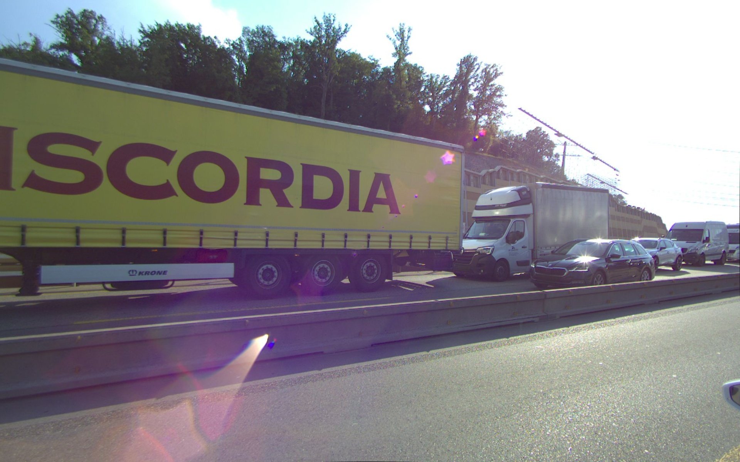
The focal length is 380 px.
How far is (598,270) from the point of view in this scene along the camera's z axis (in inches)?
400

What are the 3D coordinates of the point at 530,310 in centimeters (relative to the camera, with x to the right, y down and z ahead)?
(278, 129, 669)

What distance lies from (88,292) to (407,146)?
8.29 metres

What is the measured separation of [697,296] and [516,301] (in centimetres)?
645

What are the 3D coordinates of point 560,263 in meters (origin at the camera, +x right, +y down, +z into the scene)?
(5.08, 0.79, 10.28)

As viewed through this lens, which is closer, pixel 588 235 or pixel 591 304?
pixel 591 304

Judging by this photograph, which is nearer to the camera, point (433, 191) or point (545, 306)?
point (545, 306)

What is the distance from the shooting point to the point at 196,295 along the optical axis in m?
7.88

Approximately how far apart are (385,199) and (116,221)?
19.0 feet

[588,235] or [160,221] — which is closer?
[160,221]

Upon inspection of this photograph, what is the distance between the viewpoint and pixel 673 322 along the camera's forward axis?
658 cm

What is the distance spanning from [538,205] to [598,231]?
414 centimetres

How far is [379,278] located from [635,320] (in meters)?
5.39

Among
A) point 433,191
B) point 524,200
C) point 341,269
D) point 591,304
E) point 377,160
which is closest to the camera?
point 591,304

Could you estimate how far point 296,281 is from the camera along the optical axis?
10.8m

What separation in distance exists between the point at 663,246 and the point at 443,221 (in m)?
14.1

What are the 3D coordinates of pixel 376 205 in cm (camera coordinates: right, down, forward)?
(9, -69, 964)

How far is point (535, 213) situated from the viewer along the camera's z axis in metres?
13.4

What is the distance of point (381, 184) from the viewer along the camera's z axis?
31.8ft

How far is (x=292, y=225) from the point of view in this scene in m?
8.52

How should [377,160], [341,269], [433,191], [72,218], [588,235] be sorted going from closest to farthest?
[72,218]
[377,160]
[433,191]
[341,269]
[588,235]

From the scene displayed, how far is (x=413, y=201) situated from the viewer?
10.2 metres

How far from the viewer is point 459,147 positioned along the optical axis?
36.9 ft
